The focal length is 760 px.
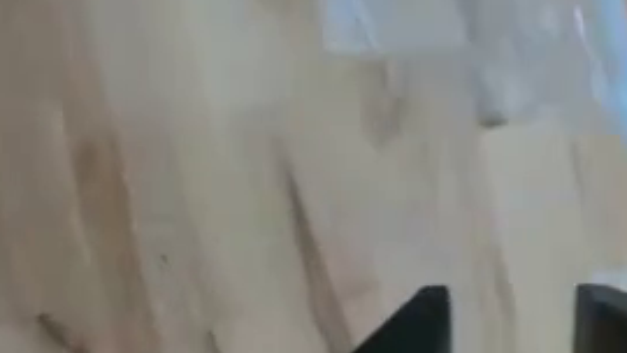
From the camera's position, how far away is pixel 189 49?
0.827 feet

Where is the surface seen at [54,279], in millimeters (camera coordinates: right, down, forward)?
(-79, 32, 250)

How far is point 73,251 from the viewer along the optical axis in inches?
9.86

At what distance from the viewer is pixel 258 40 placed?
0.254 metres

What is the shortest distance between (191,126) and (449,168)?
0.087 metres

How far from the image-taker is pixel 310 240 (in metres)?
0.257

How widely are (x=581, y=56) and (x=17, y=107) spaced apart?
0.620ft

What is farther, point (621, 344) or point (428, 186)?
point (428, 186)

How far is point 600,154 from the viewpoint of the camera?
10.49 inches

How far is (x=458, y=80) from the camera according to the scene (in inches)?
10.26

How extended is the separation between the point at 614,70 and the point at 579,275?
3.03 inches

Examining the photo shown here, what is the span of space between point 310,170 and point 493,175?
0.213 ft

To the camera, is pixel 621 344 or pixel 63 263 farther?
pixel 63 263

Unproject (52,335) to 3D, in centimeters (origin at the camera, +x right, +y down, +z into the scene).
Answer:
(-8.0, 5.0, 25.1)

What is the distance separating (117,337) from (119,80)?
0.082 meters

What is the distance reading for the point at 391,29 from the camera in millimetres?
258

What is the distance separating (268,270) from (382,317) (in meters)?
0.042

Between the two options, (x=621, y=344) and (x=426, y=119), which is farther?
(x=426, y=119)

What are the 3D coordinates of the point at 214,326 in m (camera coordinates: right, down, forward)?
(-0.031, 0.049, 0.255)

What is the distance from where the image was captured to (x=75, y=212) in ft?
0.821

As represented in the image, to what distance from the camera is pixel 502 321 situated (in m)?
0.264
